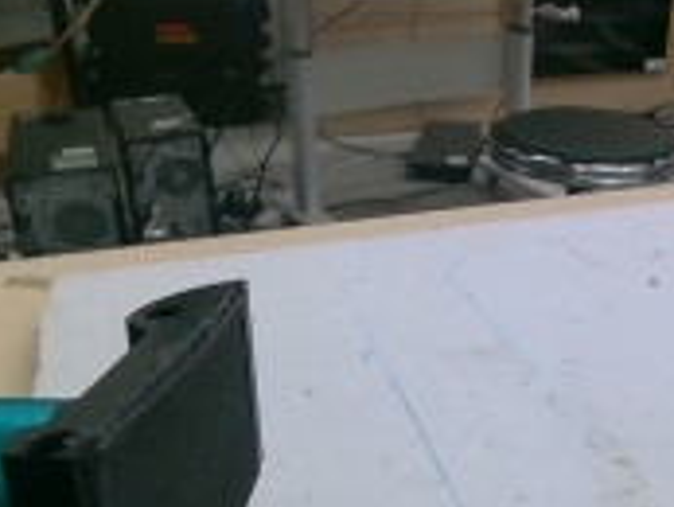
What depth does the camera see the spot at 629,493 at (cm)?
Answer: 26.4
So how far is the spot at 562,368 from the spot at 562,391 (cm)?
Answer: 1.7
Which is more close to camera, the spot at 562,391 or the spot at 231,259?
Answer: spot at 562,391
